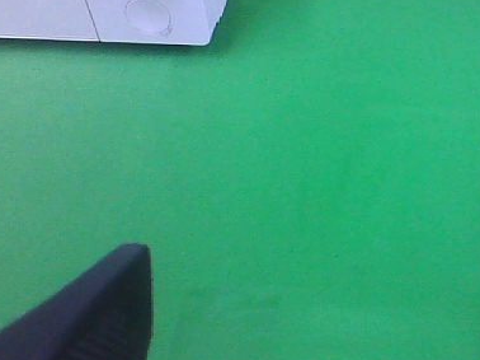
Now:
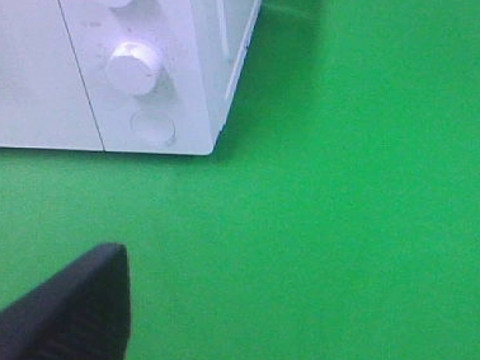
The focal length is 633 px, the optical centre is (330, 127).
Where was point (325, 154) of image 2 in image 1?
[324, 47]
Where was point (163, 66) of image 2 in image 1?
out of view
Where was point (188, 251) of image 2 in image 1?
[188, 137]
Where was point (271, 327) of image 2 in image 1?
[271, 206]
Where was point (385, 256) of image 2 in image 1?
[384, 141]
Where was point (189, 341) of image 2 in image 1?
[192, 218]
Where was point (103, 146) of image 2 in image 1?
[99, 37]
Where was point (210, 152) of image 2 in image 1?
[207, 42]
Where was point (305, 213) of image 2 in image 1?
[304, 102]
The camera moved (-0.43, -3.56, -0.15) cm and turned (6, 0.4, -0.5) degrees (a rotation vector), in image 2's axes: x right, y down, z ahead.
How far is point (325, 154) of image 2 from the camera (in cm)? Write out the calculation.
Match in image 1: (324, 47)
Lens distortion: small
Corrected for the turn = (324, 47) rotated by (-6, -0.4, 0.5) degrees = (320, 114)
Parallax in y = 114 − 154 = -40 px
Pixels from centre = 114 − 127 = -13 px
Depth = (focal length × move down − pixels from centre × move ahead) / parallax = (633 × (-3.56) − (-13) × (-0.15)) / (-40) = (-2253.48 − 1.95) / (-40) = -2255.43 / (-40) = 56.4 cm
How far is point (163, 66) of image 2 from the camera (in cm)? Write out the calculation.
Match in image 1: out of view, so can't triangulate
Depth ≈ 46.9 cm
